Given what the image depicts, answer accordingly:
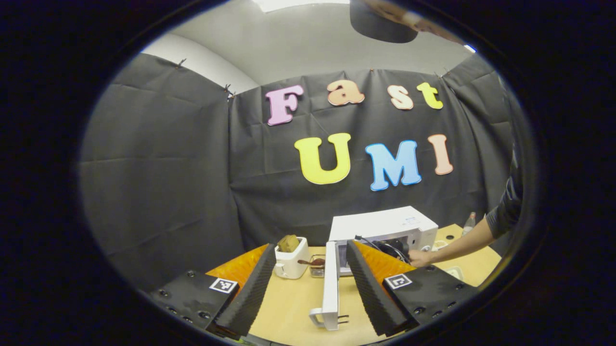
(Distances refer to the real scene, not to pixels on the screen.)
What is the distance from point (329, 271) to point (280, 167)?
724mm

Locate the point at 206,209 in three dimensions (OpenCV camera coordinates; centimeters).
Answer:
(-58.1, 22.2, 72.8)

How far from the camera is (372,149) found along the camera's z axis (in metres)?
0.834

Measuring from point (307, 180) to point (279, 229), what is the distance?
1.350ft

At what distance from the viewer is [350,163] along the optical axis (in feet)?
2.824

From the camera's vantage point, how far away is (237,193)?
3.209ft

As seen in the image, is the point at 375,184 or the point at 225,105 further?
the point at 225,105

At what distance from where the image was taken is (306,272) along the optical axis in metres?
0.628

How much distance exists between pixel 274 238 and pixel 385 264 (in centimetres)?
99.2

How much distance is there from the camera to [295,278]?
0.551 m

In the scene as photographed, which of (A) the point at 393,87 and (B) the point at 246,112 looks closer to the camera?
(A) the point at 393,87

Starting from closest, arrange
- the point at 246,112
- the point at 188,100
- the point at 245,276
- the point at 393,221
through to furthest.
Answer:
the point at 245,276
the point at 393,221
the point at 188,100
the point at 246,112

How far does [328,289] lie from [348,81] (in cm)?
122.5

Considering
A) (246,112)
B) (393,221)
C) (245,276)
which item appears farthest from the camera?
(246,112)

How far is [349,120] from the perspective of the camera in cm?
86.6

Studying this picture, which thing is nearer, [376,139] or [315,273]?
[315,273]

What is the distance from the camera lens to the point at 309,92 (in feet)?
3.068

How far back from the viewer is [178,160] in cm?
60.5

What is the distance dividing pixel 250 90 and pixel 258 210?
109.4 cm

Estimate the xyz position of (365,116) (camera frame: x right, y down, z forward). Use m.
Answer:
(0.358, -0.419, 0.833)

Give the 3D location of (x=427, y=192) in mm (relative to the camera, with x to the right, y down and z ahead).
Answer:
(772, 125, 765)

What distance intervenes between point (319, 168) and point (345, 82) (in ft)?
2.350

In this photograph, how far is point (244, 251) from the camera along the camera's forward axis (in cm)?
91.8
